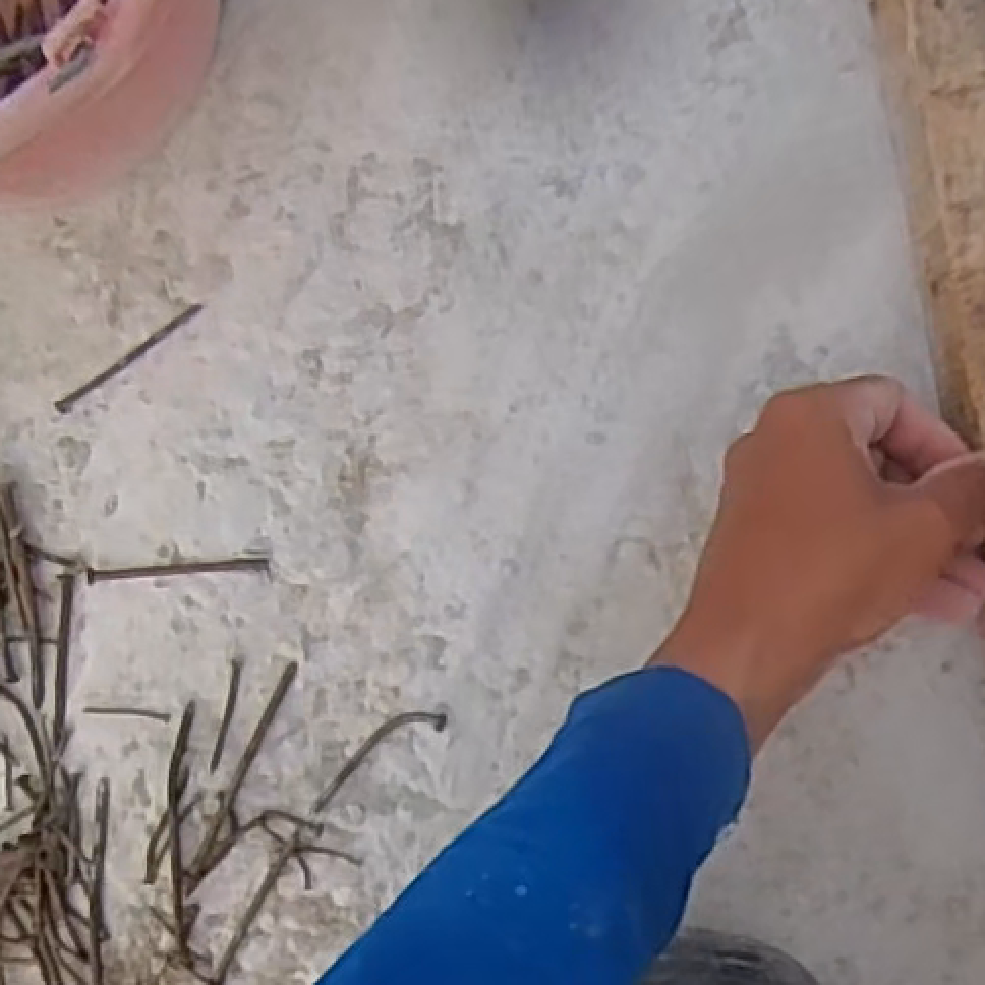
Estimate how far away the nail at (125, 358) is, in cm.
48.5
